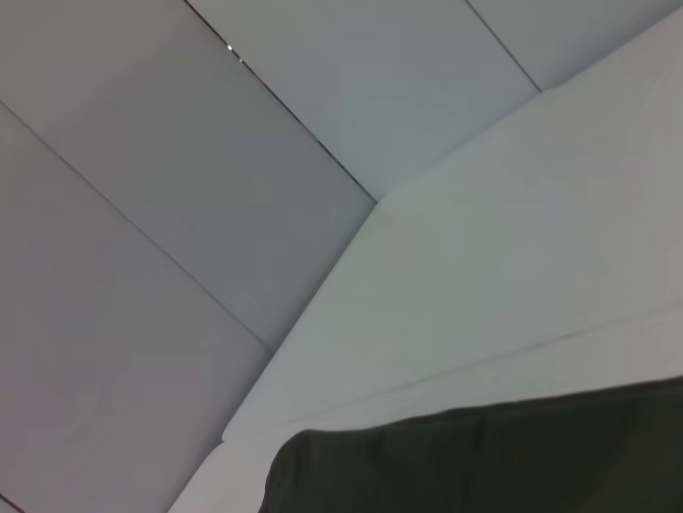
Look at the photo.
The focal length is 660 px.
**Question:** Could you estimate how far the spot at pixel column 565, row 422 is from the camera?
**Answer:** about 16.2 inches

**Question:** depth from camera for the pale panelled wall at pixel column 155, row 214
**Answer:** about 40.0 inches

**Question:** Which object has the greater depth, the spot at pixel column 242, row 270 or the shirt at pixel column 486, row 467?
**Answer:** the spot at pixel column 242, row 270

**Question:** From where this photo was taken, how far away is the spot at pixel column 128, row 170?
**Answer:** about 39.8 inches

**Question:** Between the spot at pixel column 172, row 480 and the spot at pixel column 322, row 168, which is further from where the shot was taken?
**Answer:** the spot at pixel column 322, row 168

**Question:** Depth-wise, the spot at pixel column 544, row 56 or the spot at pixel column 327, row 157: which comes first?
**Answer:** the spot at pixel column 544, row 56

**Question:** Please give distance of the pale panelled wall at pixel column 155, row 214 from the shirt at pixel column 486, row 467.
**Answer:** about 28.3 inches

